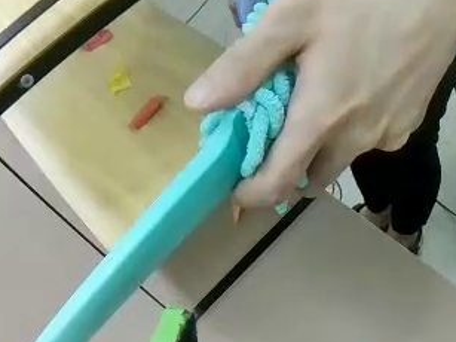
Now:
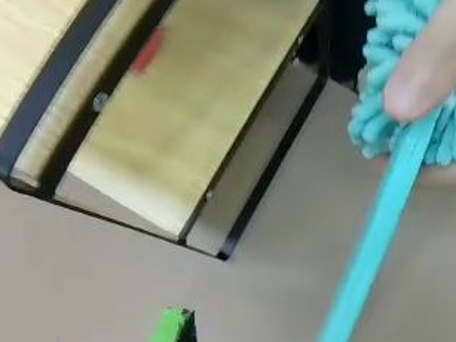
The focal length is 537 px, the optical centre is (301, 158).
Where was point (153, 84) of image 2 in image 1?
[142, 138]
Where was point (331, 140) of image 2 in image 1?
[312, 240]
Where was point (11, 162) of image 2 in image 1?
out of view
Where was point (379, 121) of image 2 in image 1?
[213, 132]
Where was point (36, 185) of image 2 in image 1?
out of view
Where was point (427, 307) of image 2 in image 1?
out of view
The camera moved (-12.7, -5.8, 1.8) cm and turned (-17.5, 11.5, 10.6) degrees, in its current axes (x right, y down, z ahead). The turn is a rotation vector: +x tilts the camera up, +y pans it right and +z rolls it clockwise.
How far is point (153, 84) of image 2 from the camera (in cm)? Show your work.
Match in image 1: (142, 138)
Lens distortion: too large to triangulate
Depth ≈ 36.5 cm
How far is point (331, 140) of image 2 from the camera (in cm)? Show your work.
Match in image 1: (312, 240)
Lens distortion: small
With the camera's turn undone = (312, 240) rotated by (17.5, -11.5, -10.6) degrees = (203, 82)
Disparity in x = 203 − 331 = -128 px
Pixels from centre = 203 − 301 = -98 px
Depth = (focal length × move right − pixels from centre × move ahead) ÷ disparity = (537 × (-12.7) − (-98) × 1.8) ÷ (-128) = (-6819.9 − (-176.4)) ÷ (-128) = -6643.5 ÷ (-128) = 51.9 cm
